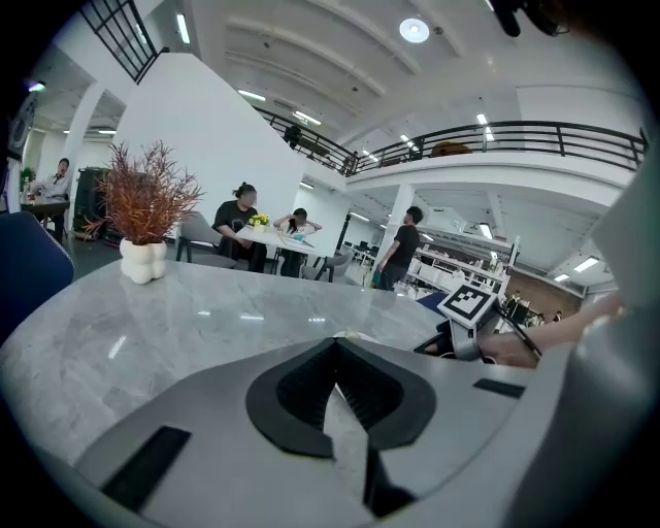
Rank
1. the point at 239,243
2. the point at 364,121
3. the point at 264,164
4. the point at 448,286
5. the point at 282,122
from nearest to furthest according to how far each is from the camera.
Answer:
the point at 239,243
the point at 448,286
the point at 264,164
the point at 282,122
the point at 364,121

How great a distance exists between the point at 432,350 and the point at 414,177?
3.352 m

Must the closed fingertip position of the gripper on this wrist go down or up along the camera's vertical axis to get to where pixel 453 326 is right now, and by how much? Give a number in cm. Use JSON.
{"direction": "down", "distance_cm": 3.2}

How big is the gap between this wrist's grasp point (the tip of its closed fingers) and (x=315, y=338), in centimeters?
20.0

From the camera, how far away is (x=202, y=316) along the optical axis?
221 mm

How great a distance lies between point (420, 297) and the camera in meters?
2.372

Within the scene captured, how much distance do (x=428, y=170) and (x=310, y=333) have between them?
3293 mm

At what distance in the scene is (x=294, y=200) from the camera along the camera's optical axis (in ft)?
9.255

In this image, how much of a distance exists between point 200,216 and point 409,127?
706.8 centimetres

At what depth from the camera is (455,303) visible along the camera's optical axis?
7.63 inches

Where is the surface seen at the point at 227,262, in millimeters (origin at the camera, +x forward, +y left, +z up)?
(1229, 927, 5)

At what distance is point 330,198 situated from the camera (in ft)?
18.169

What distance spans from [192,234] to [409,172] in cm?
358.3

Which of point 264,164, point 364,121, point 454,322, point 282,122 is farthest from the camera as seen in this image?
point 364,121

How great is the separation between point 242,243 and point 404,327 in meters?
1.512

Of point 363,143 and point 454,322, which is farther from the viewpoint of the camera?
point 363,143

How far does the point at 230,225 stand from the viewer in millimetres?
1491

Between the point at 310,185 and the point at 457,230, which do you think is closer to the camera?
the point at 457,230

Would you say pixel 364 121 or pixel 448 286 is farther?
pixel 364 121

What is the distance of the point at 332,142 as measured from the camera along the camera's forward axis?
164.69 inches

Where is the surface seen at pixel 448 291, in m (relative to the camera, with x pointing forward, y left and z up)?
(1.900, -1.629, -0.401)

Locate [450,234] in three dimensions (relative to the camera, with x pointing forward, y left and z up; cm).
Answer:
(214.8, -188.5, 45.7)

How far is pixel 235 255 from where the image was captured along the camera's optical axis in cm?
142.0

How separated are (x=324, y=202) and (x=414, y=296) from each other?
175.18 inches

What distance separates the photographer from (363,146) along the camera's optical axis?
632.6 centimetres

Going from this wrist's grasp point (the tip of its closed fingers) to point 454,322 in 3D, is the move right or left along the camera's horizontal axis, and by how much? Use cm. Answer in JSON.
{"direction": "right", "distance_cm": 15.9}

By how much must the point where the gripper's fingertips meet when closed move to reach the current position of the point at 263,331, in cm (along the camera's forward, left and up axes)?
(14.3, 13.1, -6.9)
